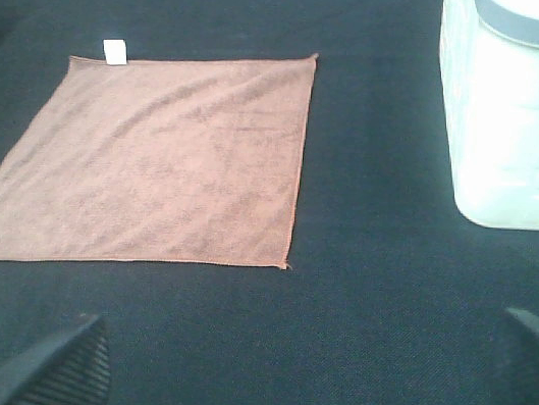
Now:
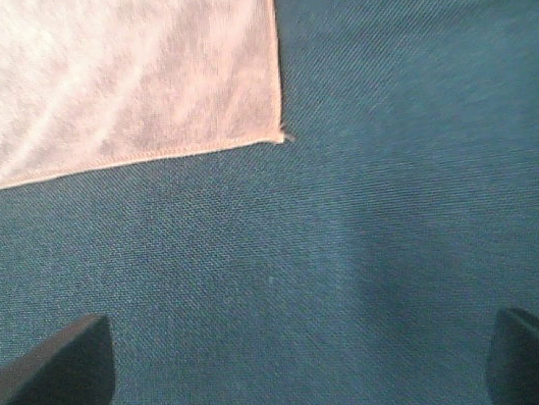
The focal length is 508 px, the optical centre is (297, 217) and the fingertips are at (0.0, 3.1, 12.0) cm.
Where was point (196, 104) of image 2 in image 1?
[238, 240]
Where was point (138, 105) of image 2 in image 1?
[202, 233]
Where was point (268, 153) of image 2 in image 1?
[275, 273]
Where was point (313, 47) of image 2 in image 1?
[313, 228]
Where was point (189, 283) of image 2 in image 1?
[202, 337]
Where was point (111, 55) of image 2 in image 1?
[193, 206]
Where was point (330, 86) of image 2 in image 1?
[319, 247]
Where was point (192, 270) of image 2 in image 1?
[207, 331]
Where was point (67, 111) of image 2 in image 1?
[155, 227]
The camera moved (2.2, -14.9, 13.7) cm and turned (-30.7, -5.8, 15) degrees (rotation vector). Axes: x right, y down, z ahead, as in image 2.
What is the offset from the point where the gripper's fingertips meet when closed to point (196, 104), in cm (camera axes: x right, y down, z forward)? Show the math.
In image 1: (238, 240)
Lens distortion: small
Without the rotation = (238, 240) rotated by (30.7, 5.8, -15) degrees = (256, -40)
Parallax in y = -40 − 104 = -144 px
Pixels from centre = -40 − 217 = -257 px
Depth = (focal length × move down − pixels from centre × move ahead) / parallax = (508 × (-14.9) − (-257) × 13.7) / (-144) = (-7569.2 − (-3520.9)) / (-144) = -4048.3 / (-144) = 28.1 cm
Right of the camera = (x − centre x) × depth / focal length = (196 − 297) × 28.1 / 508 = -5.6 cm
Down from the camera = (y − centre y) × depth / focal length = (104 − 217) × 28.1 / 508 = -6.3 cm
Offset = (right, down, depth) − fingertips = (-5.6, -6.3, 28.1) − (0.0, 3.1, 12.0) = (-5.6, -9.4, 16.1) cm
Between the fingers? no
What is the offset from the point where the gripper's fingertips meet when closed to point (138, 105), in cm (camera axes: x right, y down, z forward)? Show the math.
In image 1: (202, 233)
Lens distortion: small
Without the rotation = (202, 233) rotated by (30.7, 5.8, -15) degrees = (216, -36)
Parallax in y = -36 − 105 = -141 px
Pixels from centre = -36 − 217 = -253 px
Depth = (focal length × move down − pixels from centre × move ahead) / parallax = (508 × (-14.9) − (-253) × 13.7) / (-141) = (-7569.2 − (-3466.1)) / (-141) = -4103.1 / (-141) = 29.1 cm
Right of the camera = (x − centre x) × depth / focal length = (138 − 297) × 29.1 / 508 = -9.1 cm
Down from the camera = (y − centre y) × depth / focal length = (105 − 217) × 29.1 / 508 = -6.4 cm
Offset = (right, down, depth) − fingertips = (-9.1, -6.4, 29.1) − (0.0, 3.1, 12.0) = (-9.1, -9.5, 17.1) cm
Between the fingers? no
